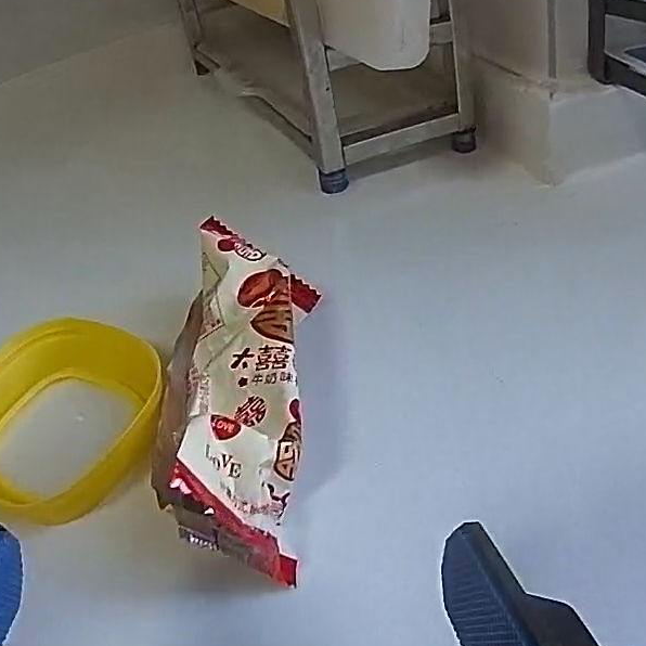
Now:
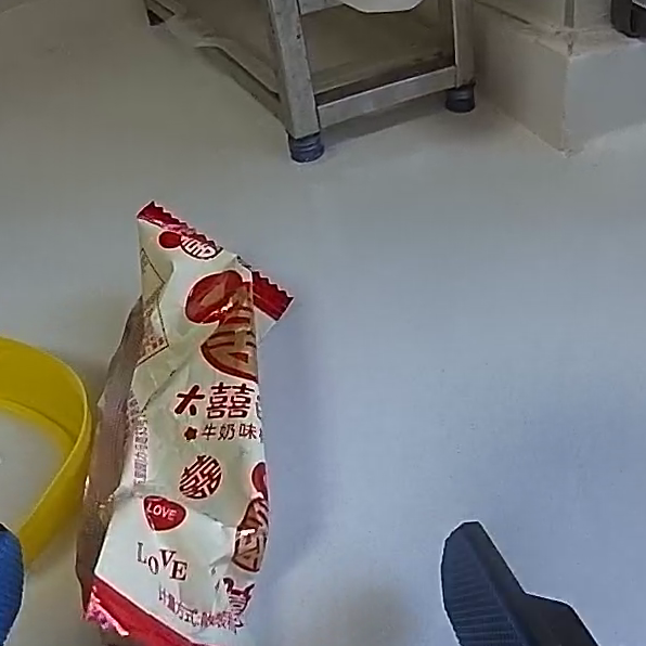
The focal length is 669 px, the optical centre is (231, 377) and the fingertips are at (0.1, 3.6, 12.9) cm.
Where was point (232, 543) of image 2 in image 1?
[274, 452]
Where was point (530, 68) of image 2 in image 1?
[522, 114]
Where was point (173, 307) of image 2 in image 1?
[228, 296]
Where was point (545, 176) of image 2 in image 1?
[534, 205]
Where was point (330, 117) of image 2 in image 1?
[353, 156]
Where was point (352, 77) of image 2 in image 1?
[373, 123]
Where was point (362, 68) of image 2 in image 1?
[381, 115]
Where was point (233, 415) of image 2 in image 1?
[275, 367]
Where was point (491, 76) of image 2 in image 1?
[489, 121]
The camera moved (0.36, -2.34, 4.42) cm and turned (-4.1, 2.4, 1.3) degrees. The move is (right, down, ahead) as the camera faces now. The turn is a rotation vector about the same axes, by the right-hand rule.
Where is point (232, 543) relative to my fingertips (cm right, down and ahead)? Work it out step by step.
In image 1: (274, 452)
Lens distortion: small
Corrected for the turn = (274, 452) rotated by (4.1, -2.4, -1.3) degrees = (247, 403)
Shift in y = 403 - 543 = -140 px
Pixels from centre = 403 - 377 = 26 px
Depth = (focal length × move down - pixels from centre × move ahead) / shift = (669 × (-2.34) - 26 × 4.42) / (-140) = (-1565.46 - 114.92) / (-140) = -1680.38 / (-140) = 12.0 cm
Right of the camera = (x - centre x) × depth / focal length = (232 - 231) × 12.0 / 669 = 0.0 cm
Down from the camera = (y - centre y) × depth / focal length = (543 - 377) × 12.0 / 669 = 3.0 cm
Offset = (right, down, depth) - fingertips = (0.0, 3.0, 12.0) - (0.1, 3.6, 12.9) = (-0.1, -0.6, -0.9) cm
Between the fingers? yes
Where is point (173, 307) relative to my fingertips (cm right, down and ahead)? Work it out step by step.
In image 1: (228, 296)
Lens distortion: small
Corrected for the turn = (228, 296) rotated by (4.1, -2.4, -1.3) degrees = (197, 247)
Shift in y = 247 - 307 = -60 px
Pixels from centre = 247 - 377 = -130 px
Depth = (focal length × move down - pixels from centre × move ahead) / shift = (669 × (-2.34) - (-130) × 4.42) / (-60) = (-1565.46 - (-574.6)) / (-60) = -990.86 / (-60) = 16.5 cm
Right of the camera = (x - centre x) × depth / focal length = (173 - 231) × 16.5 / 669 = -1.4 cm
Down from the camera = (y - centre y) × depth / focal length = (307 - 377) × 16.5 / 669 = -1.7 cm
Offset = (right, down, depth) - fingertips = (-1.4, -1.7, 16.5) - (0.1, 3.6, 12.9) = (-1.5, -5.3, 3.6) cm
Between the fingers? no
